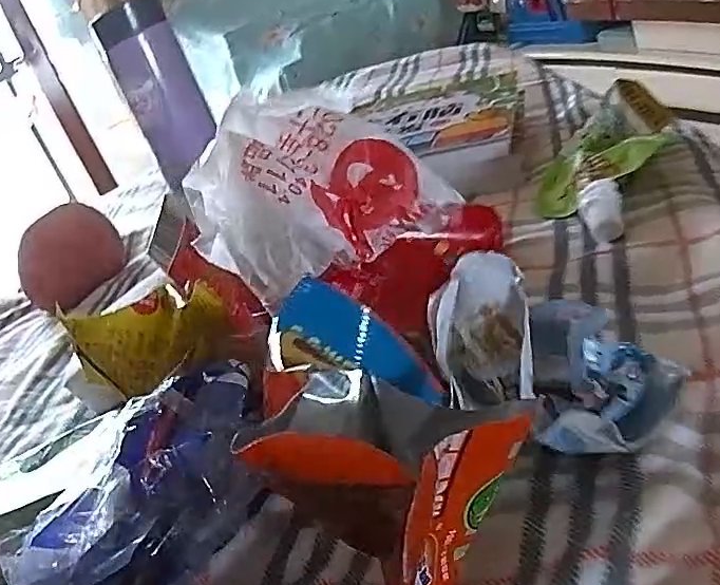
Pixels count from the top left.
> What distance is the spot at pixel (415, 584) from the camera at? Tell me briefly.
The spot at pixel (415, 584) has a depth from the camera of 10.5 cm.
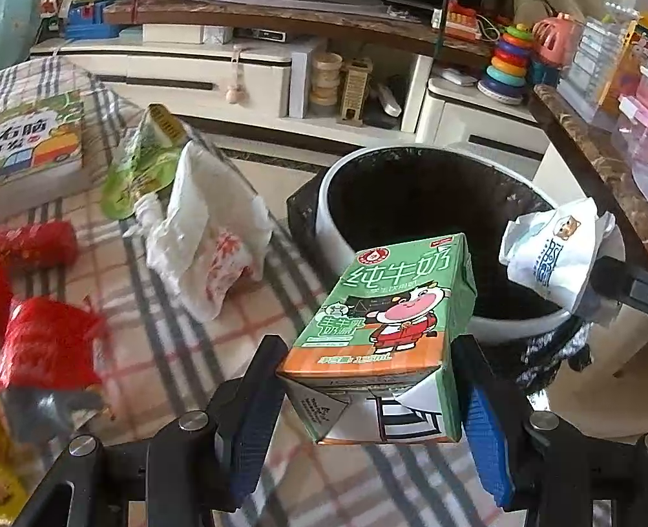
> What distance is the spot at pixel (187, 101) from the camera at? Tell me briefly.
The spot at pixel (187, 101) has a depth from the camera of 114.3 cm.
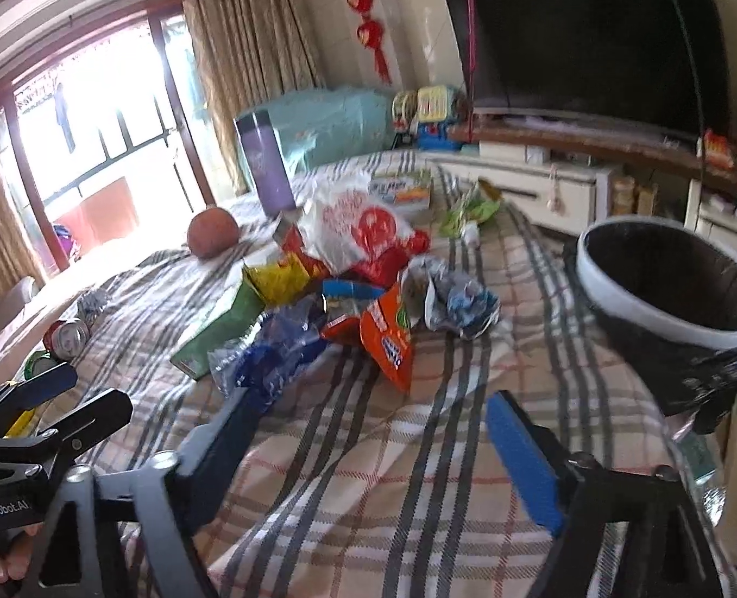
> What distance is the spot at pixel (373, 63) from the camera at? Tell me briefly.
The spot at pixel (373, 63) has a depth from the camera of 170.7 cm.
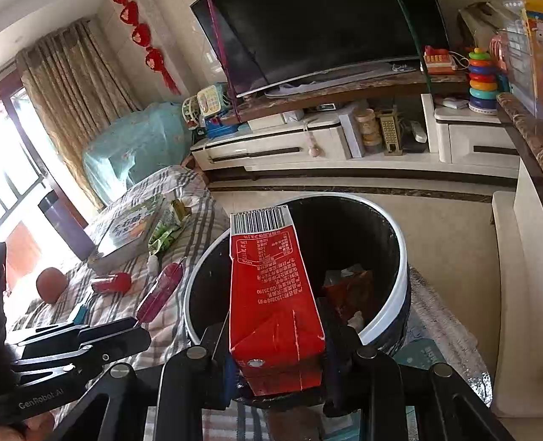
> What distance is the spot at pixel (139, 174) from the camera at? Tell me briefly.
The spot at pixel (139, 174) has a depth from the camera of 159.2 cm.
